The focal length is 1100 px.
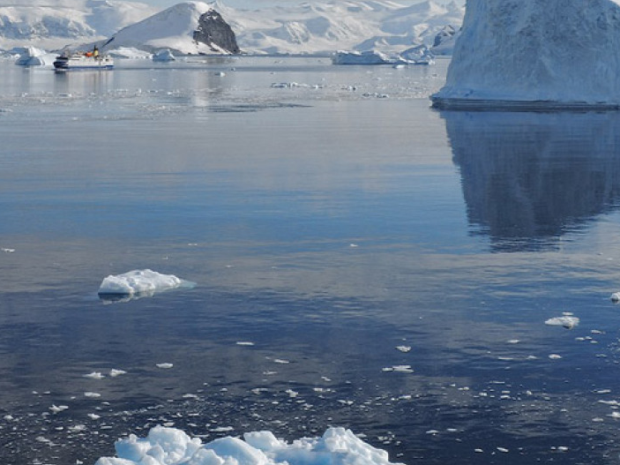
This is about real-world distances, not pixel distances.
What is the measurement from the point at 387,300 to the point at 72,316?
131 inches

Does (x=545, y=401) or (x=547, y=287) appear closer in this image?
(x=545, y=401)

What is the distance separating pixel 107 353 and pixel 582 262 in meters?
6.86

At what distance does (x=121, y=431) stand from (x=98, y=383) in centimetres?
113

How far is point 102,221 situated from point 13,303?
5.17 m

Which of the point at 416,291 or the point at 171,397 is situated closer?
the point at 171,397

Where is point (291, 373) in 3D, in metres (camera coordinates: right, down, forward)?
(-0.16, 1.18, 9.16)

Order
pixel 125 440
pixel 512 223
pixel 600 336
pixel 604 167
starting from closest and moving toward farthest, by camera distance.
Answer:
1. pixel 125 440
2. pixel 600 336
3. pixel 512 223
4. pixel 604 167

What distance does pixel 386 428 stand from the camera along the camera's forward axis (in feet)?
26.2

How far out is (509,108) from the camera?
46834 millimetres

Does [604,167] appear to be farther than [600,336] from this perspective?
Yes

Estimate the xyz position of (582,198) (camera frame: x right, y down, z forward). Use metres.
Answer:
(4.84, -0.62, 19.92)

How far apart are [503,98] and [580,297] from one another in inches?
1373

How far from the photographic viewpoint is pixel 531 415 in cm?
833

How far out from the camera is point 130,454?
6.86 m

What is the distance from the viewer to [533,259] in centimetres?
1421

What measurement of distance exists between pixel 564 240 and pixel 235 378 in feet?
26.0

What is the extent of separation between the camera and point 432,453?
297 inches

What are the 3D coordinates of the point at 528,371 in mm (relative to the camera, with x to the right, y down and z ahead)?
(1833, 1164, 9395)

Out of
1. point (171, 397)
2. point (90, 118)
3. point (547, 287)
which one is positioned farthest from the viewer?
point (90, 118)

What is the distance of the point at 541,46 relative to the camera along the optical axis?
45310mm

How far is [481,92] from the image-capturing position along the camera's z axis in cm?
4687

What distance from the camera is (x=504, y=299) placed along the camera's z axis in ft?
39.2
